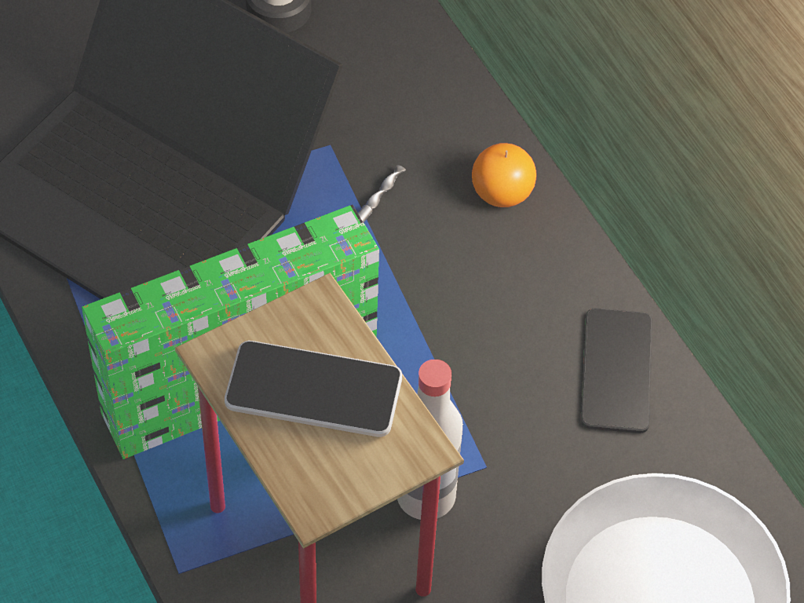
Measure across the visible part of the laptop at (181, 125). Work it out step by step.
Physical size ≈ 34.4 cm
Opposite edges: (82, 287), (251, 14)
Apparent size = sqrt((251 - 82)^2 + (287 - 14)^2) = 321 px
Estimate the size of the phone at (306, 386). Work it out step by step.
Physical size ≈ 14.8 cm
Opposite edges: (231, 373), (395, 403)
Apparent size = sqrt((395 - 231)^2 + (403 - 373)^2) = 167 px
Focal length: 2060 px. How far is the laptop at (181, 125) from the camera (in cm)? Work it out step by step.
Distance = focal length * physical size / apparent size = 2060 * 34.4 / 321 = 220.8 cm
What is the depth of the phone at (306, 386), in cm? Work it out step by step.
Distance = focal length * physical size / apparent size = 2060 * 14.8 / 167 = 182.6 cm
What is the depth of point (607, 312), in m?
2.211
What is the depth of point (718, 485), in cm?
210.6
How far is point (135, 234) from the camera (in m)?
2.244
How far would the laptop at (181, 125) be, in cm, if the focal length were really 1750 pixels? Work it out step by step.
Distance = focal length * physical size / apparent size = 1750 * 34.4 / 321 = 187.5 cm
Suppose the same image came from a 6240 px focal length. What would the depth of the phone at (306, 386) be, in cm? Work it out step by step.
Distance = focal length * physical size / apparent size = 6240 * 14.8 / 167 = 553.0 cm
